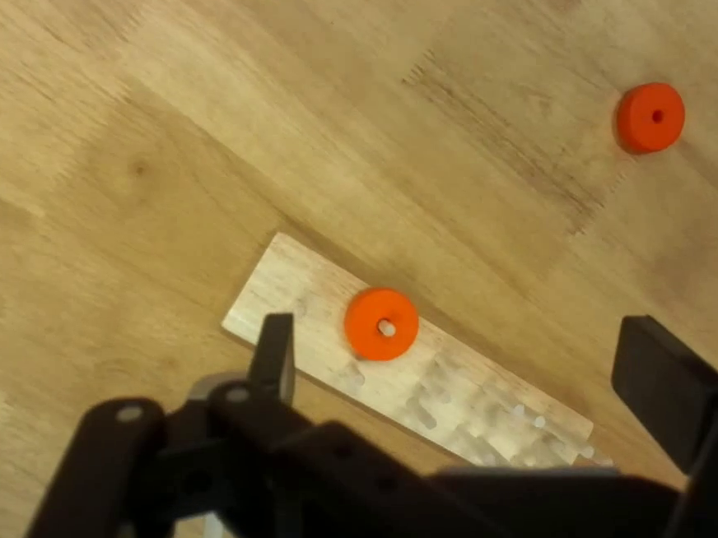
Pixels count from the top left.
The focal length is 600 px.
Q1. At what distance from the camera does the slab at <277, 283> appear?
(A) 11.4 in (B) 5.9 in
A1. (A)

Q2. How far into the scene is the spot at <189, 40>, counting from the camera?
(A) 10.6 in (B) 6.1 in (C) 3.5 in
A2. (A)

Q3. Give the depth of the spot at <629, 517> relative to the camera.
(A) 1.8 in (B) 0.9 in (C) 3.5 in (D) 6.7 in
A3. (C)

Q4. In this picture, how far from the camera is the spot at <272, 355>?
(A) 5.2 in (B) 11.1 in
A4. (A)

